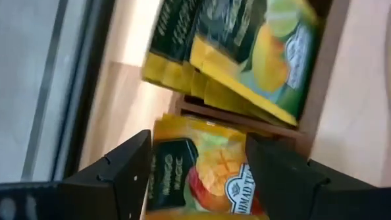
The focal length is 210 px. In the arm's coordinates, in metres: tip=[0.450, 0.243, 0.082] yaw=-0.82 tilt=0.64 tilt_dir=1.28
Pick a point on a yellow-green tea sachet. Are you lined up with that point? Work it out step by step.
Yellow-green tea sachet: at (196, 174)
Where the gripper would land if lowered straight down: (201, 140)
Offset right in the picture ≈ -0.002 m
Offset up in the picture ≈ -0.017 m
Picture right, in the arm's axes = (cos(yaw), sin(yaw)) = (cos(-0.82), sin(-0.82)) = (0.682, -0.731)
Picture up, in the arm's axes = (-sin(yaw), cos(yaw)) = (0.731, 0.682)
Move = offset right * picture right + offset up * picture up = -0.002 * (0.682, -0.731) + (-0.017) * (0.731, 0.682) = (-0.014, -0.010) m
Goal = tip + move = (0.450, 0.243) + (-0.014, -0.010) = (0.436, 0.233) m
Distance to move = sqrt((-0.014)^2 + (-0.010)^2) = 0.017 m
Lined up (within 0.02 m)? 0.017 < 0.02, so yes
